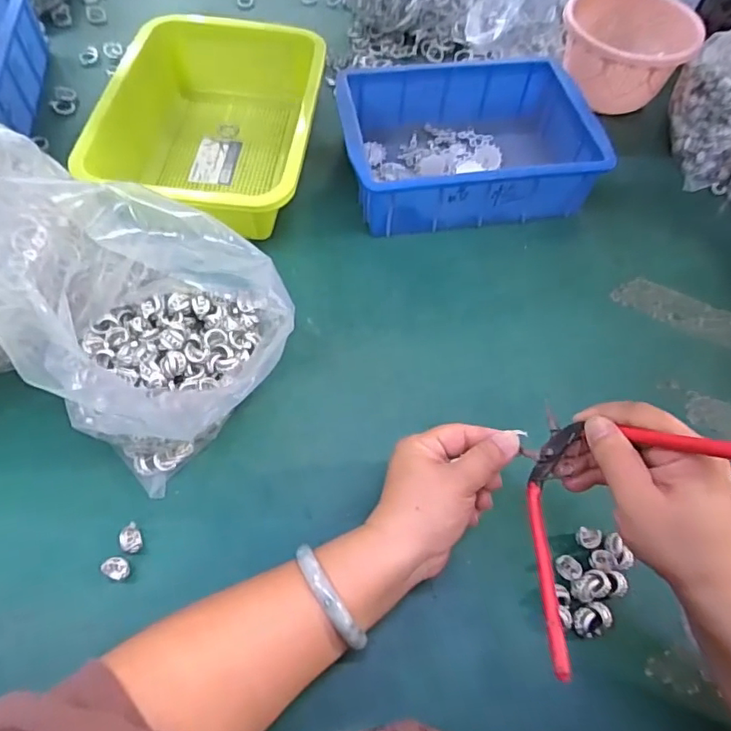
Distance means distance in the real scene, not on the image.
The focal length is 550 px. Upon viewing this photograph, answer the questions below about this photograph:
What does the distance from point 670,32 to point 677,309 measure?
356 millimetres

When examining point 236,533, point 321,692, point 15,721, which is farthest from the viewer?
point 236,533

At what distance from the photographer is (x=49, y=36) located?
2.209ft

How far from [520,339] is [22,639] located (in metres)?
0.431

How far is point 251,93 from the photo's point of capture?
0.636 m

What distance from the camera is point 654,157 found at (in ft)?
1.999

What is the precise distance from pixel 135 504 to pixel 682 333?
0.476 metres

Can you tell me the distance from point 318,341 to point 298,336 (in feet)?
0.058

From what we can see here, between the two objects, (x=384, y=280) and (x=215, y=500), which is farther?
(x=384, y=280)

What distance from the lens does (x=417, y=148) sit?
60.0 cm

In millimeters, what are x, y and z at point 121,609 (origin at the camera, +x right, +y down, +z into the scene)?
(-162, 162, 369)

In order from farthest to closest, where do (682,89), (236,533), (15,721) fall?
(682,89)
(236,533)
(15,721)

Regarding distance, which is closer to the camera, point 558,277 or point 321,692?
point 321,692

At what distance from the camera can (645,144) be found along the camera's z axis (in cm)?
61.9

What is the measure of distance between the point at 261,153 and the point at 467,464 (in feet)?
1.343

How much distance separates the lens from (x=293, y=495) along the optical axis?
409 mm

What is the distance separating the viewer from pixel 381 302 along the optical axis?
51.0cm

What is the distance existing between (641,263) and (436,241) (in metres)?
0.199

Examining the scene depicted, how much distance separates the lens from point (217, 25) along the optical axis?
59.6 centimetres

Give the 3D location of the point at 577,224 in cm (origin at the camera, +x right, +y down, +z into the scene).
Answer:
(21.2, -14.0, 55.3)

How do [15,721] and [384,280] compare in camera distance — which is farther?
[384,280]

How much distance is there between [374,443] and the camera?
1.421ft

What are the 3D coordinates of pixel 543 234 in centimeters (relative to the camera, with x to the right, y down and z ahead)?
(17.7, -13.0, 55.0)
